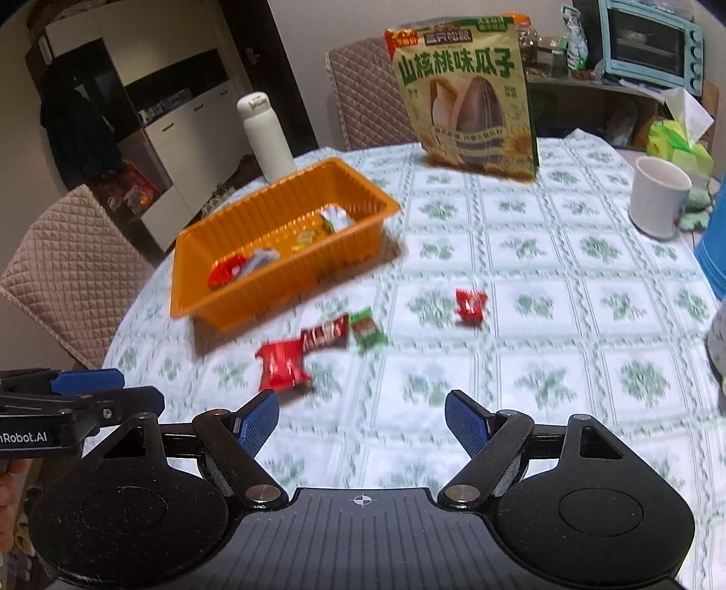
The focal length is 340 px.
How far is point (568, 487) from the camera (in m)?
0.05
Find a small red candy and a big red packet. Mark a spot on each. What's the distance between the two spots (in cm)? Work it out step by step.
Small red candy: pixel (471, 307), depth ≈ 29.4 cm
Big red packet: pixel (282, 366), depth ≈ 28.7 cm
Offset in the image plane ≈ 17.5 cm
Depth offset = 29.4 - 28.7 = 0.7 cm
Straight-line distance = sqrt(offset in the image plane^2 + depth offset^2) = sqrt(17.5^2 + 0.7^2) = 17.5 cm
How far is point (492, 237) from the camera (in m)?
0.37
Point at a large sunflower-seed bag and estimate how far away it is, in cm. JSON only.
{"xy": [472, 95], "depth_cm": 36.9}
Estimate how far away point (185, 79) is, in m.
1.95
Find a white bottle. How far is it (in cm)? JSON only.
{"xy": [266, 136], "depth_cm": 55.4}
